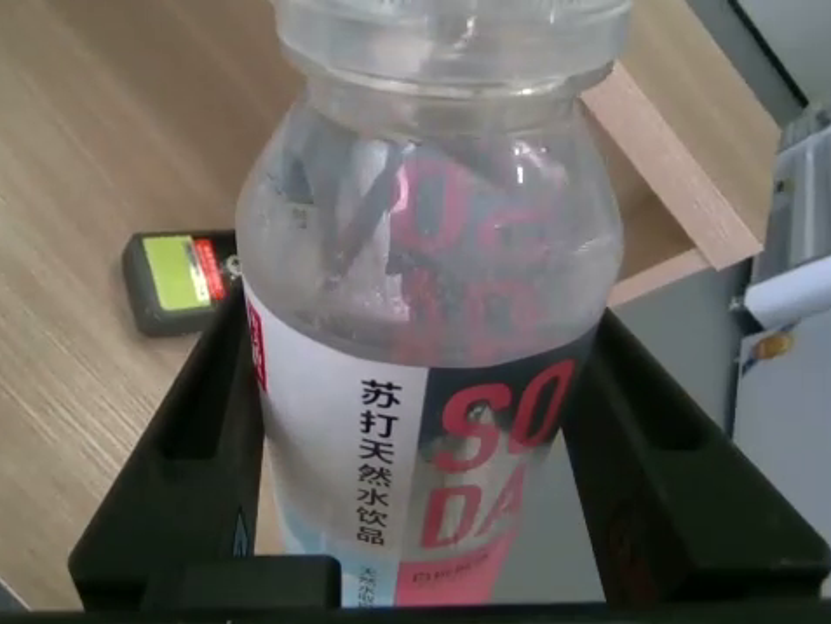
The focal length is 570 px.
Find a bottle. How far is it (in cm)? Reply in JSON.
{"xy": [431, 229], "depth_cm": 7.2}
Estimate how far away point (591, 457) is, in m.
0.10
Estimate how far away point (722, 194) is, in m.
0.30
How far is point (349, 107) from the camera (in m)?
0.07
